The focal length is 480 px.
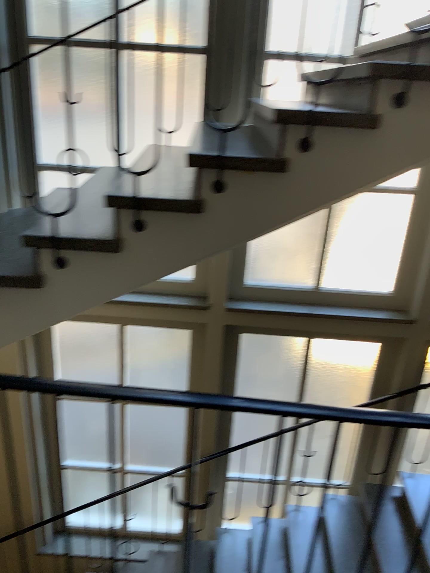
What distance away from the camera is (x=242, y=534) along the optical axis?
13.9 feet

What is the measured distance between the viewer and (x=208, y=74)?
336 cm

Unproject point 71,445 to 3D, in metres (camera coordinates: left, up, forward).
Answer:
(1.41, -1.64, 4.72)

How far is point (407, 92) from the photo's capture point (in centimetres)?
159

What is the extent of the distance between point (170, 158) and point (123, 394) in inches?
51.0

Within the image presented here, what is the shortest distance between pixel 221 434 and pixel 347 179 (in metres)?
3.51

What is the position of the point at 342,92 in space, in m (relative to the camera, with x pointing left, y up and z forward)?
(-0.50, 0.74, 1.86)

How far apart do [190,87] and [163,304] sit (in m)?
1.71

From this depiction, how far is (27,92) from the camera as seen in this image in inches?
129

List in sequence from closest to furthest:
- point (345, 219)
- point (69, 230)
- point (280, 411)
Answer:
point (280, 411) < point (69, 230) < point (345, 219)

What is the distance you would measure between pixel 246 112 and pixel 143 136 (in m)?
0.79

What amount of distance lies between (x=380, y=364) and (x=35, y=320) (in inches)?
134

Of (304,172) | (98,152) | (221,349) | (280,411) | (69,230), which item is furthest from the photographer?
(221,349)

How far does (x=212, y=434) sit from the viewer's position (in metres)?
4.65

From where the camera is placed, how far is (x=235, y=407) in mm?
1140

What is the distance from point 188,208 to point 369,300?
2.65 metres

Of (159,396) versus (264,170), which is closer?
(159,396)

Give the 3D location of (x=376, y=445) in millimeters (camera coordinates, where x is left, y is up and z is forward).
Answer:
(-1525, -1556, 4484)

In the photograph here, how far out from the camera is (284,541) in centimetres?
402

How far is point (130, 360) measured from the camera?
4.49 meters

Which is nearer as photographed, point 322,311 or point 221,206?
point 221,206

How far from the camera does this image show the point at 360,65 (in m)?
1.60
